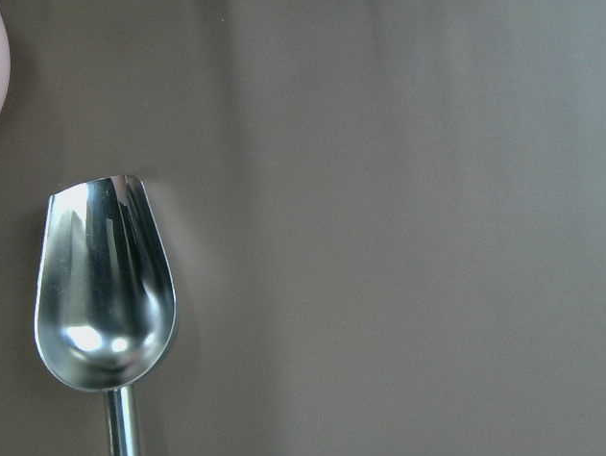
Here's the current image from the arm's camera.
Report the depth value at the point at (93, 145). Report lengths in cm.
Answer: 33.4 centimeters
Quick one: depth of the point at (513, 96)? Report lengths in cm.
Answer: 31.8 centimeters
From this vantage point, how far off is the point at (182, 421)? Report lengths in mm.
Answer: 329 millimeters
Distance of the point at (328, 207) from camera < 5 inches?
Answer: no
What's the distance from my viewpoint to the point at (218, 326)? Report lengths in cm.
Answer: 32.9 centimeters
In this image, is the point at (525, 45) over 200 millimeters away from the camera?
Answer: yes
